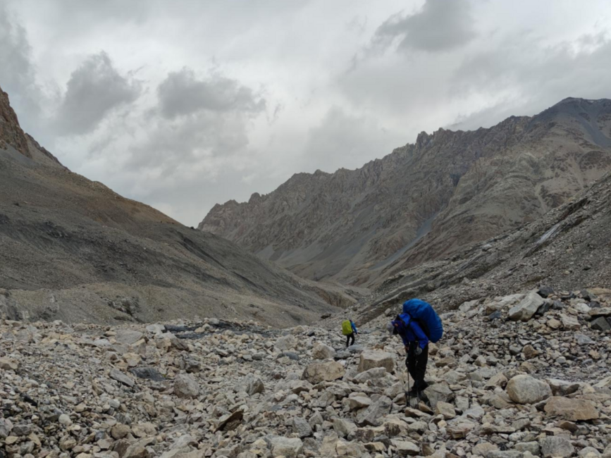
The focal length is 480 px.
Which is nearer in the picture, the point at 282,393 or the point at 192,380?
the point at 282,393

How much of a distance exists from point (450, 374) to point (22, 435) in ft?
20.1

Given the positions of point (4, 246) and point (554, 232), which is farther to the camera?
point (4, 246)

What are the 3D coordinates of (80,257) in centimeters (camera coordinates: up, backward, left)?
(-204, -3310, 1604)

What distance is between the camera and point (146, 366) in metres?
10.4

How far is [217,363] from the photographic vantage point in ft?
38.2

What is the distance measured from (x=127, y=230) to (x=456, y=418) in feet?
152

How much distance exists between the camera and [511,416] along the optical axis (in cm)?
537

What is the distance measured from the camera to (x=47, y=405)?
6974 millimetres

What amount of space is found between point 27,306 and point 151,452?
15.5 m

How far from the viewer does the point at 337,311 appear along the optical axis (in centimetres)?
4864

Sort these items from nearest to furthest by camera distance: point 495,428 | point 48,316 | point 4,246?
1. point 495,428
2. point 48,316
3. point 4,246

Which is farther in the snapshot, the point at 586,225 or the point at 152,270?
the point at 152,270

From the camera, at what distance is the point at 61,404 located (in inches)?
284

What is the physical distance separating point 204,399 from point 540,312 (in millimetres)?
6468

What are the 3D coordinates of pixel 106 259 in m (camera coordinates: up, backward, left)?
(-2.25, -34.05, 14.60)

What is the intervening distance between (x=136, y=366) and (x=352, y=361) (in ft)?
15.6

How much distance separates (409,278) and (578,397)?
30.5 m

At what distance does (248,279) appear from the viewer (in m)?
50.3

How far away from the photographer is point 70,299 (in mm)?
22183

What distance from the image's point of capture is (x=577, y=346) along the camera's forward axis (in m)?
7.67

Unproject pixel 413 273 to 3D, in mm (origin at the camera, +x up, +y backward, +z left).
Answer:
(-3557, -38527, -8545)

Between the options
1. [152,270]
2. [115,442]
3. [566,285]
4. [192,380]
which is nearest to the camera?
[115,442]
